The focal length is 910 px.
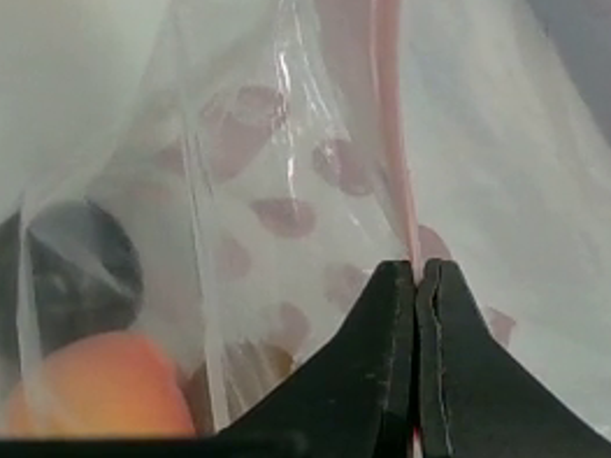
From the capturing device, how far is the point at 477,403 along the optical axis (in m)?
0.09

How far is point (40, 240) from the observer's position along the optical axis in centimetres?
40.6

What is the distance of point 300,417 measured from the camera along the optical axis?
0.09 metres

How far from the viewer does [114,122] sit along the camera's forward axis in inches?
18.14

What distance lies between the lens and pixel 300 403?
91mm

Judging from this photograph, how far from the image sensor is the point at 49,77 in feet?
1.49

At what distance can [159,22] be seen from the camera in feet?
1.64

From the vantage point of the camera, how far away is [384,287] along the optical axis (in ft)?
0.43

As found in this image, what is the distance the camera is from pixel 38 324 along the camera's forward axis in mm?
389
